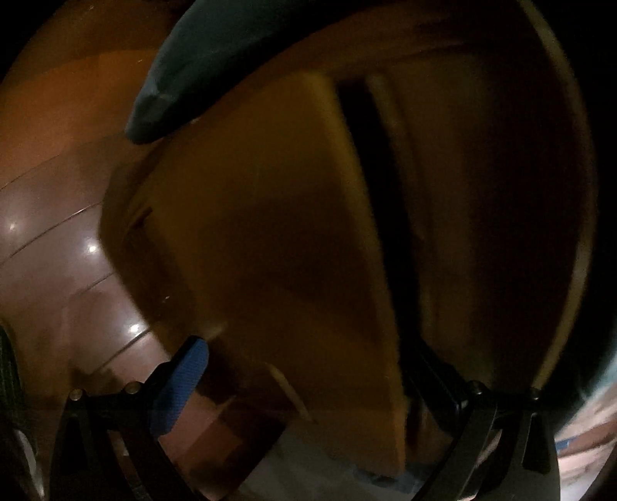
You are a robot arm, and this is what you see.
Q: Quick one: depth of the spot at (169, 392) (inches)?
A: 2.6 inches
